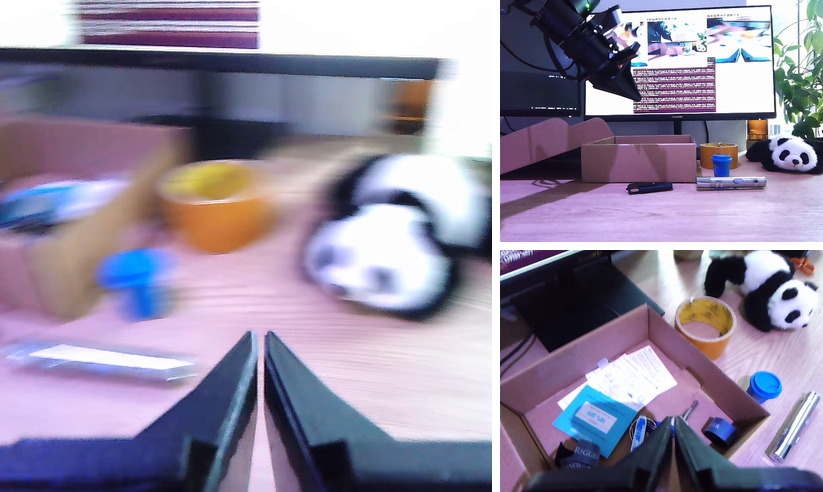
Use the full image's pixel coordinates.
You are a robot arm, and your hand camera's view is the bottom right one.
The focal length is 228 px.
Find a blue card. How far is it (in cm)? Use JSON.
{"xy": [593, 416], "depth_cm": 27.5}
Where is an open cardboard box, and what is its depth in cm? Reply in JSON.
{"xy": [712, 376], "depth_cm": 27.1}
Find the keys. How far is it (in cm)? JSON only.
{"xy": [640, 429], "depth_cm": 25.8}
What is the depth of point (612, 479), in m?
0.06
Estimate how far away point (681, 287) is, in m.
0.42
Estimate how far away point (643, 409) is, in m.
0.29
